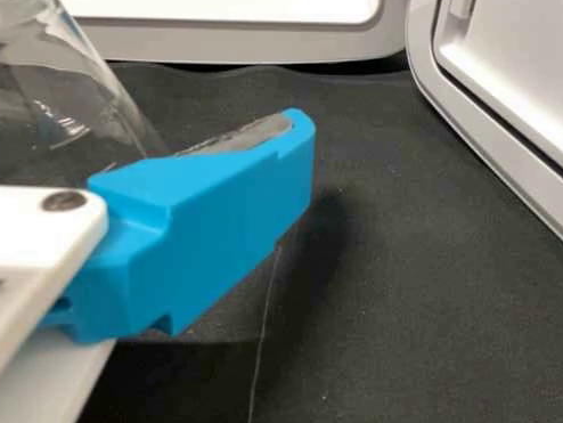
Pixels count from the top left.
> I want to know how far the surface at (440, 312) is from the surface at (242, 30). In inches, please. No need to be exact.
~7 inches.
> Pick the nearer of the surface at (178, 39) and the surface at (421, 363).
The surface at (421, 363).
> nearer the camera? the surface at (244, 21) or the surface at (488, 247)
The surface at (488, 247).
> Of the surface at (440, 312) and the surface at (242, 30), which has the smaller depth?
The surface at (440, 312).
